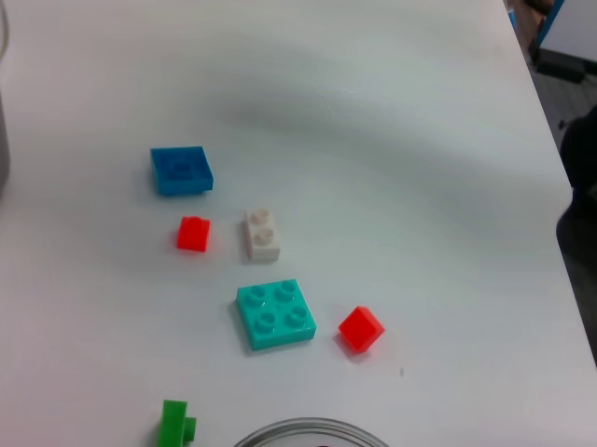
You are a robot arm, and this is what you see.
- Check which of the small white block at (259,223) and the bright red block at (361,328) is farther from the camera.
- the small white block
